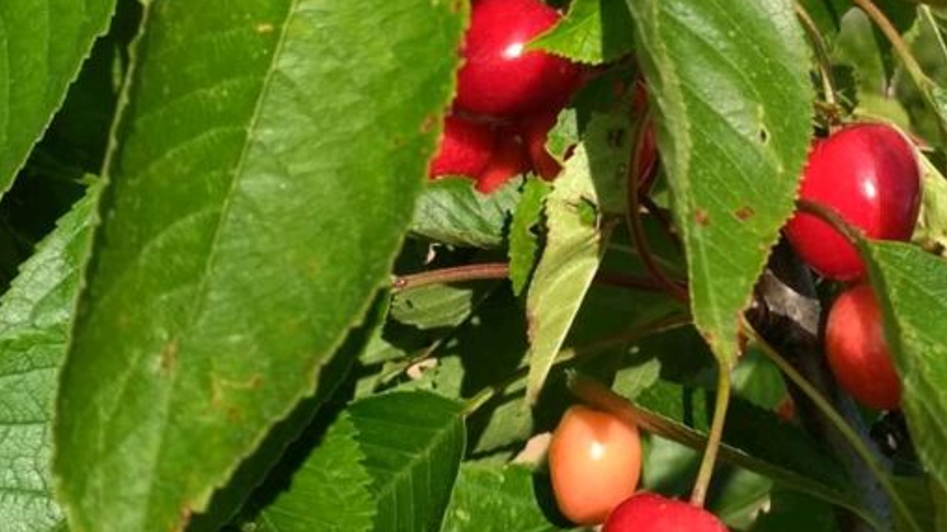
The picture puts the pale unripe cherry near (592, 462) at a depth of 30.4 cm.
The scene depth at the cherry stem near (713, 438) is 28.2 cm.
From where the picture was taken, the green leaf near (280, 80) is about 21.8 cm away.
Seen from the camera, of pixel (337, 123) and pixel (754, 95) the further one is pixel (754, 95).
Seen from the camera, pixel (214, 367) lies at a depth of 20.3 cm.
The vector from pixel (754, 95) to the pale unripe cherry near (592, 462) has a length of 7.9 cm.
